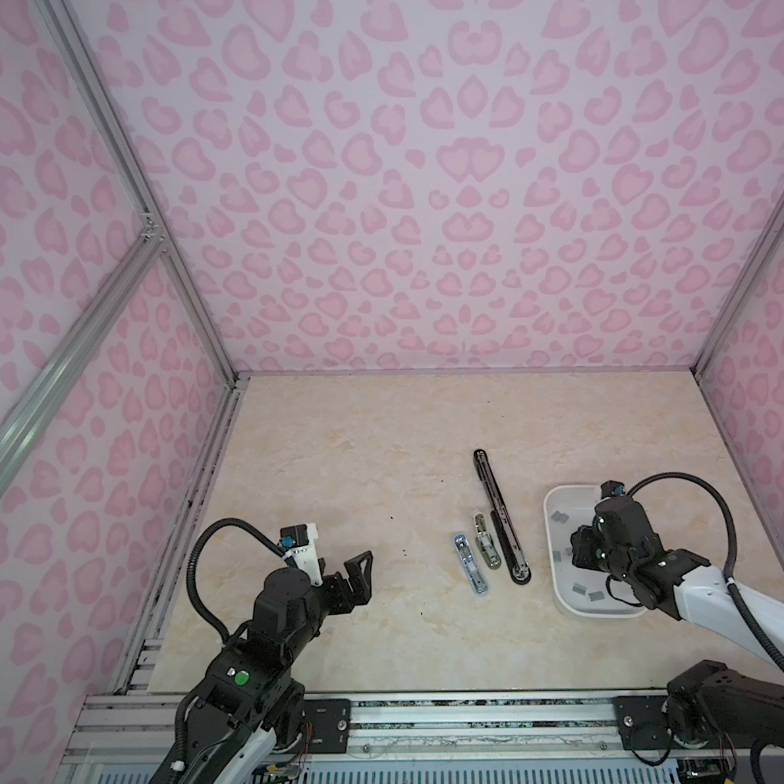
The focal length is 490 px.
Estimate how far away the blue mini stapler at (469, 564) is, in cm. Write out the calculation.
Edge pixels: (456, 533), (482, 595)
Real size ≈ 11.7 cm
Size in pixels = √((482 − 456)² + (595 − 533)²) = 67 px
Distance from the camera = focal length × real size / size in pixels = 490 × 11.7 / 67 = 85.6 cm
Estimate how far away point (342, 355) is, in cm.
123.5
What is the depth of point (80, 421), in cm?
78.4
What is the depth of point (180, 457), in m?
1.067
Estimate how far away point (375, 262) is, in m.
1.040
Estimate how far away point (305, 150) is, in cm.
87.6
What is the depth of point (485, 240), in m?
1.004
